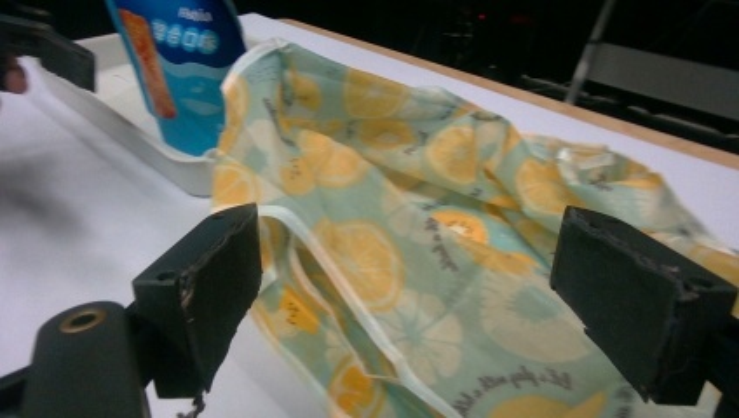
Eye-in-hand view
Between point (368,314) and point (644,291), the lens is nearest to point (644,291).
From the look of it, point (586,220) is 3.4 inches from the camera.
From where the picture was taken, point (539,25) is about 63.2 inches away.
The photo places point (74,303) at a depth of 8.3 inches.
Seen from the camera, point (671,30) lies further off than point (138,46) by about 42.0 inches.
